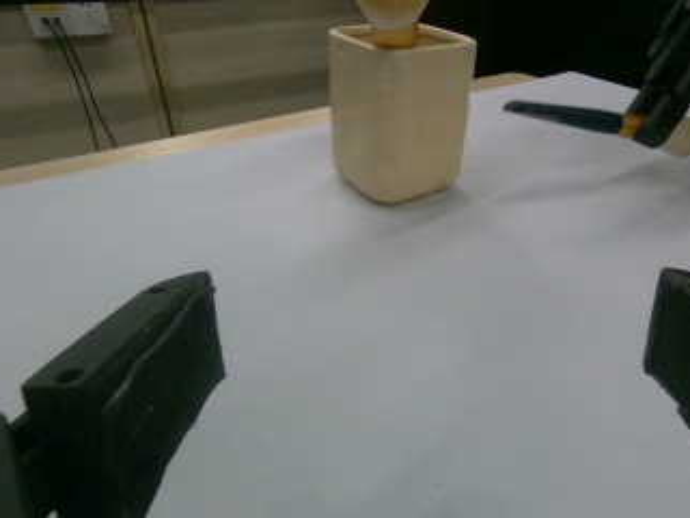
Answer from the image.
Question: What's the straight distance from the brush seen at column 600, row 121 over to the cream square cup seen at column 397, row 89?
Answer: roughly 17.0 centimeters

